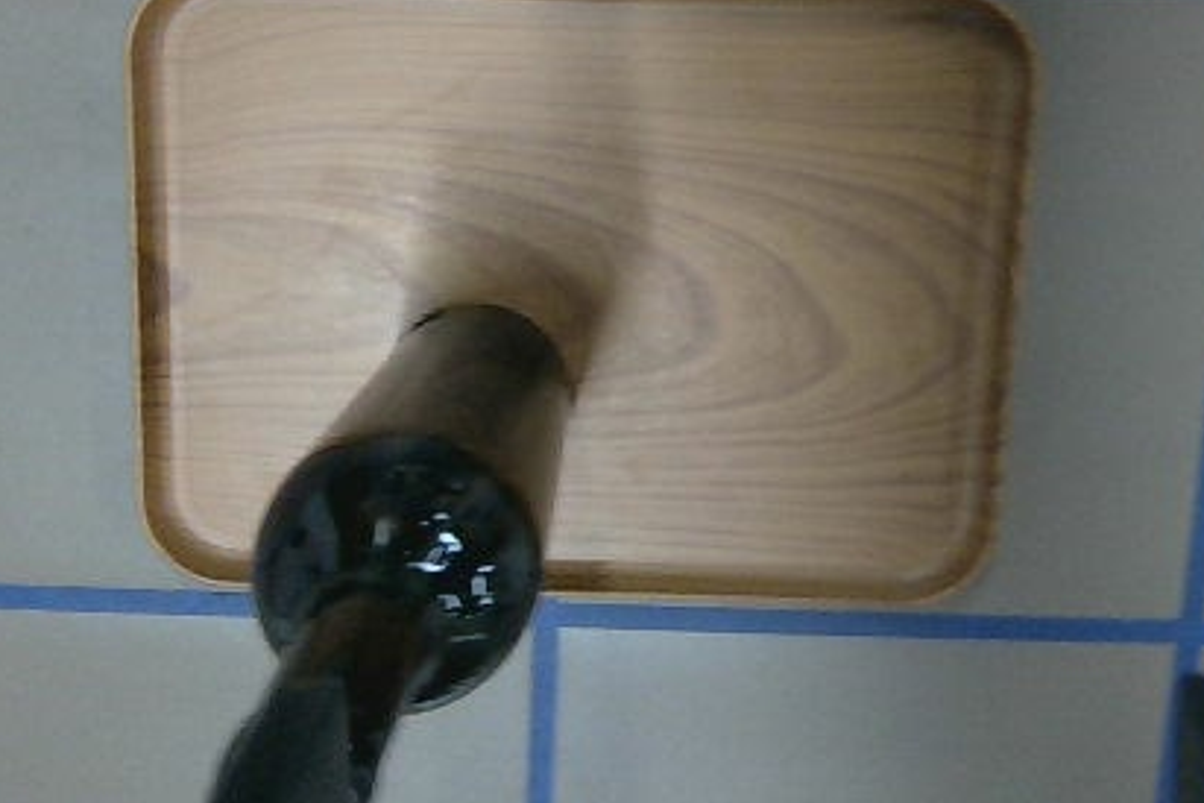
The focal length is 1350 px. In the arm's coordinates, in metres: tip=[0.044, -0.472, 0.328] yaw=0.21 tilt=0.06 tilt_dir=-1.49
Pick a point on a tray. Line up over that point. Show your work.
Tray: at (745, 191)
Spot straight below the gripper: (688, 234)
Error right in the picture ≈ 0.021 m
Error up in the picture ≈ 0.015 m
Picture right, in the arm's axes = (cos(yaw), sin(yaw)) = (cos(0.21), sin(0.21)) = (0.978, 0.208)
Picture up, in the arm's axes = (-sin(yaw), cos(yaw)) = (-0.208, 0.978)
Move = error right × picture right + error up × picture up = 0.021 × (0.978, 0.208) + 0.015 × (-0.208, 0.978) = (0.017, 0.019) m
New position = tip + move = (0.044, -0.472) + (0.017, 0.019) = (0.061, -0.453) m
Length of the move = √(0.017² + 0.019²) = 0.025 m
Lined up before moving (within 0.02 m)? 0.025 ≥ 0.02, so no
